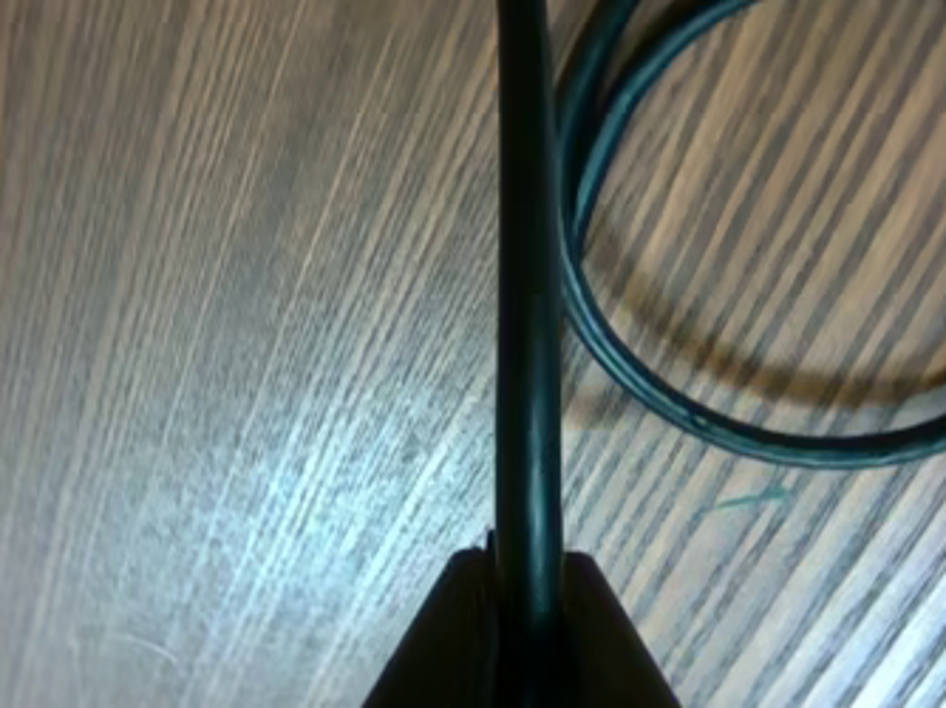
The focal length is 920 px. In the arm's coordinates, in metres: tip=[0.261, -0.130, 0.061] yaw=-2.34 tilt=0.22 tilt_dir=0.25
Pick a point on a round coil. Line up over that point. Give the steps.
Round coil: pixel (853, 210)
Spot straight below the gripper: (601, 342)
Error right in the image ≈ 0.040 m
Error up in the image ≈ 0.023 m
Image right, in the arm's axes = (cos(yaw), sin(yaw)) = (cos(-2.34), sin(-2.34)) = (-0.696, -0.718)
Image up, in the arm's axes = (-sin(yaw), cos(yaw)) = (0.718, -0.696)
Move = error right × image right + error up × image up = 0.040 × (-0.696, -0.718) + 0.023 × (0.718, -0.696) = (-0.011, -0.045) m
Target = tip + move = (0.261, -0.130) + (-0.011, -0.045) = (0.250, -0.175) m
Distance to move = √((-0.011)² + (-0.045)²) = 0.046 m
Already lined up (within 0.02 m)? 0.046 ≥ 0.02, so no
